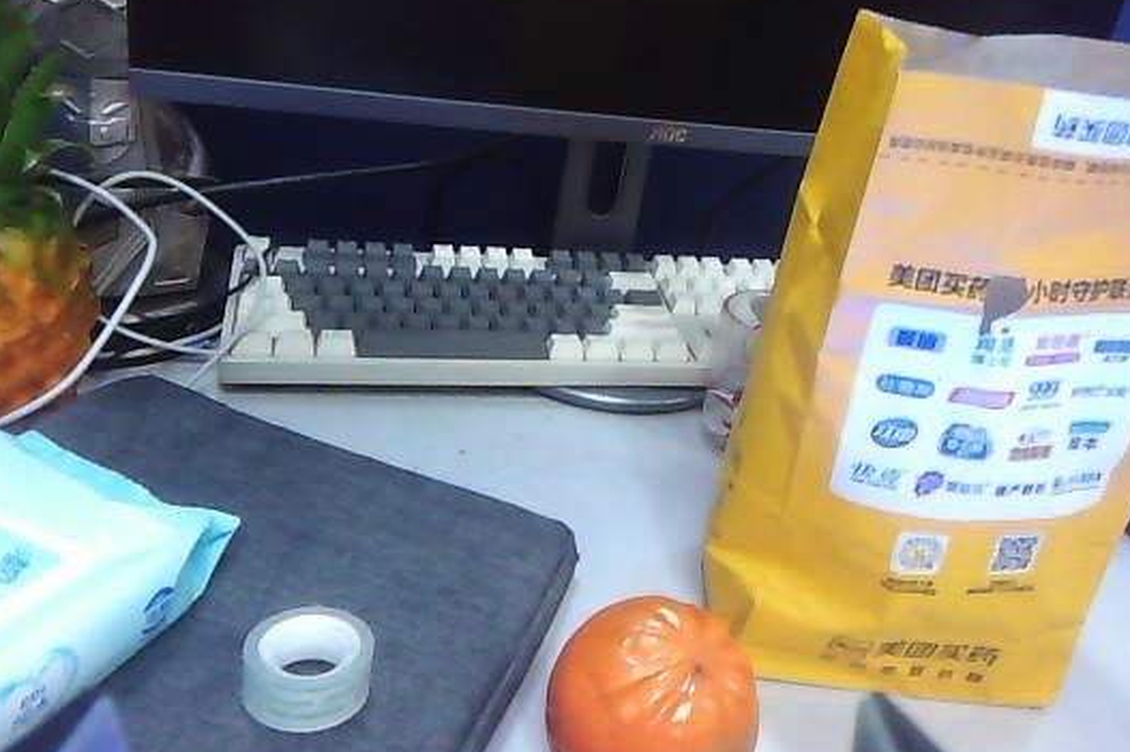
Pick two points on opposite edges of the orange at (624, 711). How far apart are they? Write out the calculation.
Actual size ≈ 7.4 cm
Opposite edges: (547, 711), (757, 711)
Size in the image = 757 − 547 = 210 px
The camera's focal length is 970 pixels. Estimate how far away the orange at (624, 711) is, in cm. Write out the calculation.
Distance from the camera = focal length × actual size ÷ size in the image = 970 × 7.4 ÷ 210 = 34.2 cm
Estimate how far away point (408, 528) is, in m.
0.45
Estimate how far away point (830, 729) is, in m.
0.41
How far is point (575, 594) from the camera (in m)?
0.47
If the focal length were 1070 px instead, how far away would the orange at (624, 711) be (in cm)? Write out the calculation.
Distance from the camera = focal length × actual size ÷ size in the image = 1070 × 7.4 ÷ 210 = 37.7 cm
